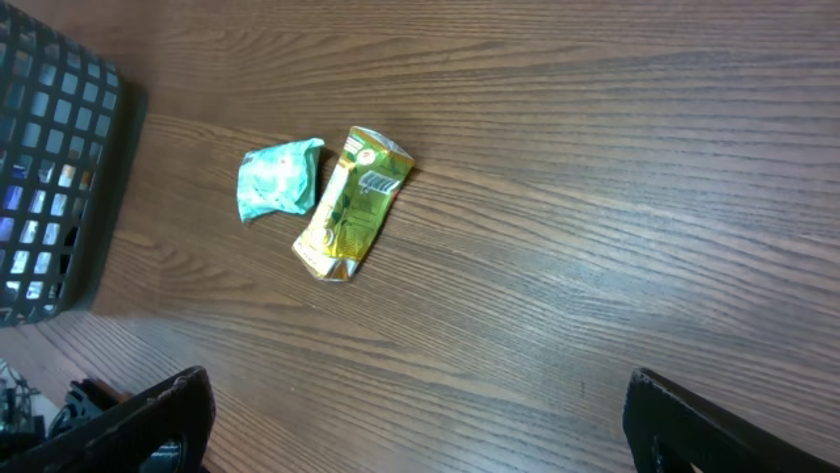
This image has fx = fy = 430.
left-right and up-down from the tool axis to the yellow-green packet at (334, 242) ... Left 73 millimetres; down 87 millimetres
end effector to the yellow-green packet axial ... 259 millimetres
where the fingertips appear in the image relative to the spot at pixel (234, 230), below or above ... Below
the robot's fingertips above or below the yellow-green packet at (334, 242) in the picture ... Below
